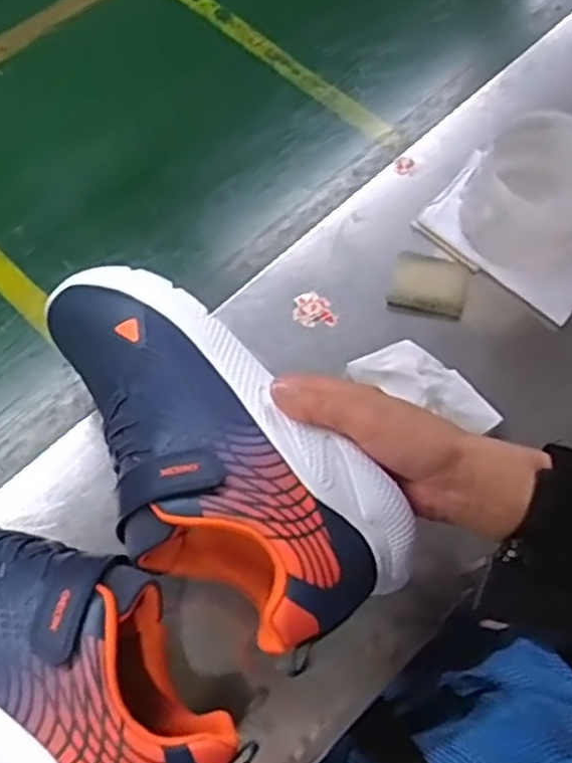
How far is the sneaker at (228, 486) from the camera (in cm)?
43.4
